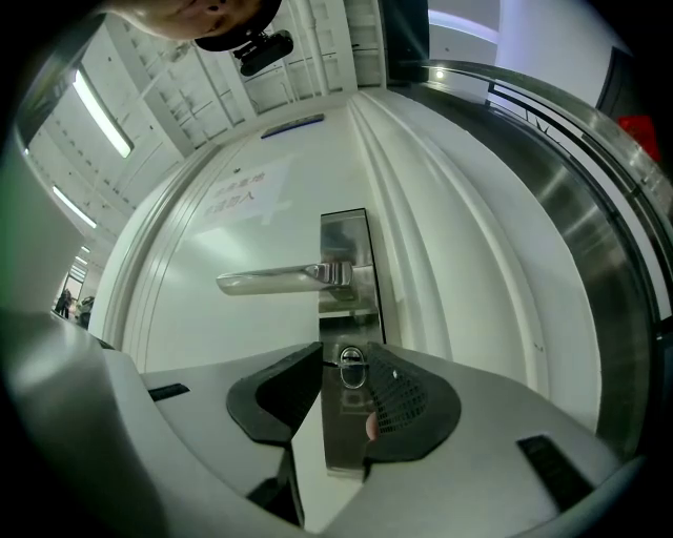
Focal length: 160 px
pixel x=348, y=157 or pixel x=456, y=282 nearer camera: pixel x=456, y=282
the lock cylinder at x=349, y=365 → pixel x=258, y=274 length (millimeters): 116
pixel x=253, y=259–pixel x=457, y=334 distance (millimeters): 266
